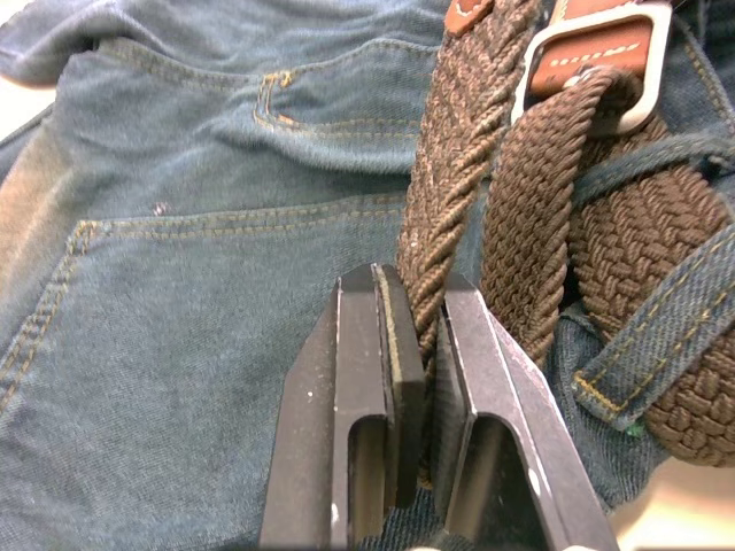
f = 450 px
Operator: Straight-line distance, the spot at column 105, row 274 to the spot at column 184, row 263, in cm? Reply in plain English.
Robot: The 3D distance between the spot at column 105, row 274 and the spot at column 184, row 263 comes to 3.9 centimetres.
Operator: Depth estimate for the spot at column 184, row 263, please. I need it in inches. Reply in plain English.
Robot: In this image, the depth of the spot at column 184, row 263 is roughly 7.3 inches.
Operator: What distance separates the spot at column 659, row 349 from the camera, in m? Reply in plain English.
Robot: The depth of the spot at column 659, row 349 is 0.090 metres.
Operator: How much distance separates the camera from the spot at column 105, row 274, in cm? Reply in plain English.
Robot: The depth of the spot at column 105, row 274 is 19.3 centimetres.
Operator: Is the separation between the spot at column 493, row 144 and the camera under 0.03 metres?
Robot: no
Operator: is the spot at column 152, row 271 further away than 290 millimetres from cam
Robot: no
